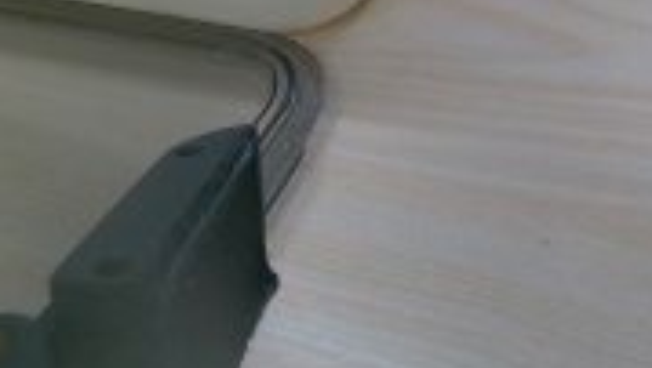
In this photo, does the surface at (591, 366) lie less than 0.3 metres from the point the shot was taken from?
yes
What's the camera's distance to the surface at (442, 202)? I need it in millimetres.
The depth is 179 millimetres.
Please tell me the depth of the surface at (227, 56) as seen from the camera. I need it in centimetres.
23.0 centimetres from the camera.
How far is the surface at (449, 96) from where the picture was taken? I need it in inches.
Roughly 7.9 inches.
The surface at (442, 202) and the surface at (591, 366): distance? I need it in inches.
Close to 2.0 inches.
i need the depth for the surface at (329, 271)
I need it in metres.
It's 0.175 metres away.
